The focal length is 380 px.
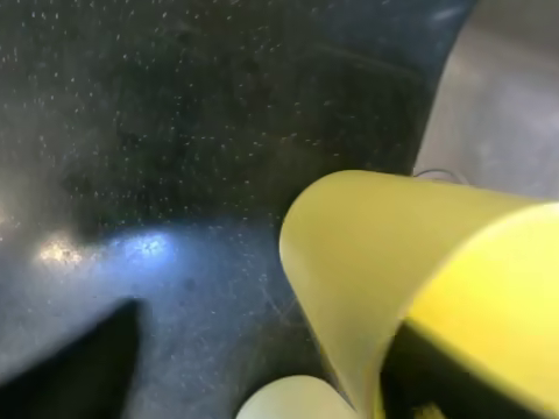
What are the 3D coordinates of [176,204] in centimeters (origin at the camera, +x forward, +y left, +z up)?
(13.5, 3.8, 0.2)

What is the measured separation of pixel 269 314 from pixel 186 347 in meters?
0.04

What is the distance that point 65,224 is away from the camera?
0.12 m

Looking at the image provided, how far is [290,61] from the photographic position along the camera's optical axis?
0.14 meters

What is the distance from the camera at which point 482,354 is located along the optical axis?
12.1cm

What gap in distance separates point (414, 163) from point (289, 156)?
0.06 metres

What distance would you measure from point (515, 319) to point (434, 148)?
0.09 metres

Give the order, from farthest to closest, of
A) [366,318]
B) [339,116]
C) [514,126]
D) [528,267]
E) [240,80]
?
[514,126] > [339,116] > [240,80] > [528,267] > [366,318]

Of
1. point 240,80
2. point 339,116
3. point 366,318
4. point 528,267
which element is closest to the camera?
point 366,318

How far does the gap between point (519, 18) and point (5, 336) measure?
0.24 meters

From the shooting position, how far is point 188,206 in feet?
0.45

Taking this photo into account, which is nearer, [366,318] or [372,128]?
[366,318]

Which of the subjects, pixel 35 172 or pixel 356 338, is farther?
pixel 35 172

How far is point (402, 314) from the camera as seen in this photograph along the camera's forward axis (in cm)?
8.0

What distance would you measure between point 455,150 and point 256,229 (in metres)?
0.10

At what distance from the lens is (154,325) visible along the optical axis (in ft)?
0.47

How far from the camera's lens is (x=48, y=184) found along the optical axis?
115 millimetres

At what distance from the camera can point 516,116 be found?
7.53 inches

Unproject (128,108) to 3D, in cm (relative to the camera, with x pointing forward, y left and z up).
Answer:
(12.0, 5.0, 3.3)

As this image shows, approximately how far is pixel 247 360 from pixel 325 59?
0.13 m

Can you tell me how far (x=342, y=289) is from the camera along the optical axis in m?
0.10

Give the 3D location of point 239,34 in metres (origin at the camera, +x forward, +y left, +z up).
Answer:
(0.129, 0.014, 0.060)

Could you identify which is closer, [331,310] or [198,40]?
[331,310]
